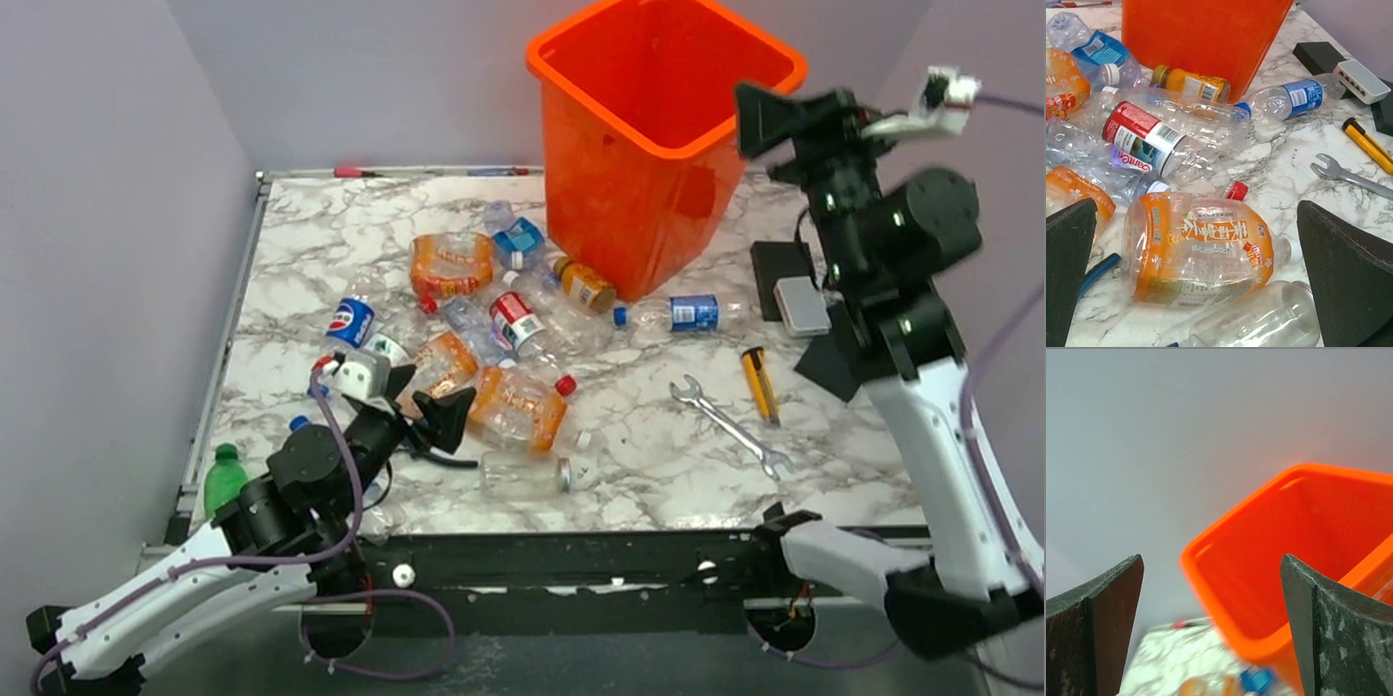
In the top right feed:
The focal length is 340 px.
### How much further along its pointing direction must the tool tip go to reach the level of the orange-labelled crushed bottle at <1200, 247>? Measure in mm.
Roughly 70 mm.

